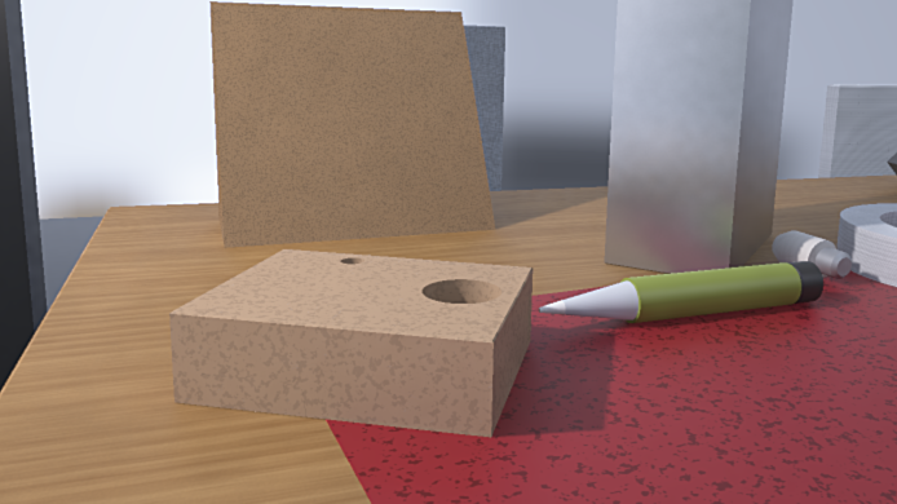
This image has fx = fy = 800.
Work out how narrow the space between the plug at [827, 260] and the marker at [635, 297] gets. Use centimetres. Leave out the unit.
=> 2.6
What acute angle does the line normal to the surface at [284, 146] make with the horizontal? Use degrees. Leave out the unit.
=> 29
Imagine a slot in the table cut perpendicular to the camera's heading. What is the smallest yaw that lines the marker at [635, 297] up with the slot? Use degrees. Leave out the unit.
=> 17
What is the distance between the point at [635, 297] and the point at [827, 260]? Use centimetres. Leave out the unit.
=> 12.5
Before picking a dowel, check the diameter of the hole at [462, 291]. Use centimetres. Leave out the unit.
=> 2.7
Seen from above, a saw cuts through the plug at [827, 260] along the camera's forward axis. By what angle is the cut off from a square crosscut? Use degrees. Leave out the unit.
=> 70
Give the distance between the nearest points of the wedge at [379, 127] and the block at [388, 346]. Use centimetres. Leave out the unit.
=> 12.4
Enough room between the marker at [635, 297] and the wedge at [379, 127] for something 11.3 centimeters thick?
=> Yes
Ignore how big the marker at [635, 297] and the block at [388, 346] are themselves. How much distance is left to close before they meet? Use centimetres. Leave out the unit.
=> 0.9
